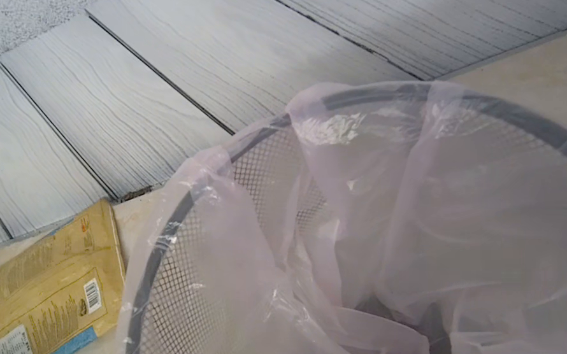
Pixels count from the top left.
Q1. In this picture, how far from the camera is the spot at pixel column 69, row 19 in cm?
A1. ~49.7cm.

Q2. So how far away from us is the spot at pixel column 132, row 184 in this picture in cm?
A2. ~65.7cm.

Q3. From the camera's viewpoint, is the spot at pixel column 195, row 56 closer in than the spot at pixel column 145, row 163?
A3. Yep.

